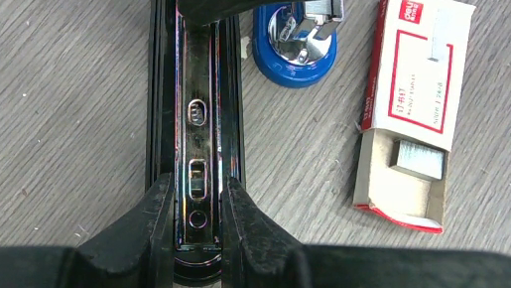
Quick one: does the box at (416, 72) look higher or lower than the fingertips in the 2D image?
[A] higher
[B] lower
A
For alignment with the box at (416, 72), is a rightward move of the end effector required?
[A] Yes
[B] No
A
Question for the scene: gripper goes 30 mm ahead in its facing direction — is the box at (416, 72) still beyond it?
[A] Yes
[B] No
A
